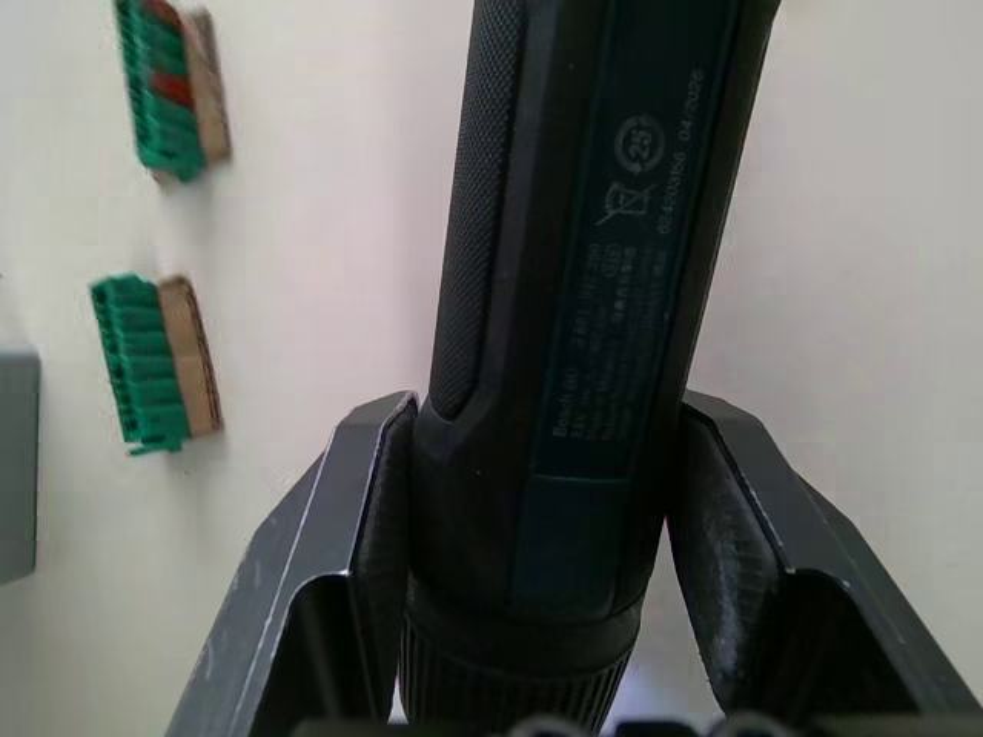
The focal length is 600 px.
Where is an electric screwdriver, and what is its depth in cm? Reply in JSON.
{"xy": [605, 114], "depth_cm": 6.1}
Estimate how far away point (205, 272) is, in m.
0.167
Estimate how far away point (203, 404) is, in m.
0.167
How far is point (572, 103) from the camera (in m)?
0.061
